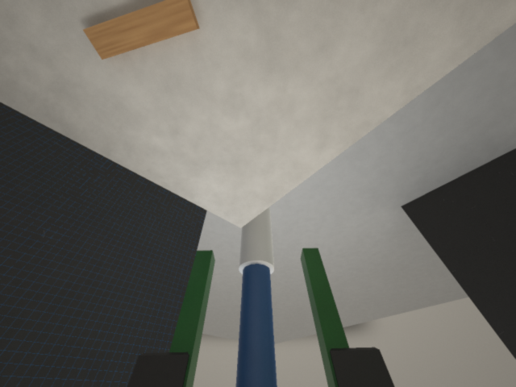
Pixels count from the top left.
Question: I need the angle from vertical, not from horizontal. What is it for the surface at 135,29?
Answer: 90 deg

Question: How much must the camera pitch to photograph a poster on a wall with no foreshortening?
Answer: 48 deg

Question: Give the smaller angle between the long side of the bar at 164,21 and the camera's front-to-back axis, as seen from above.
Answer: 77 deg

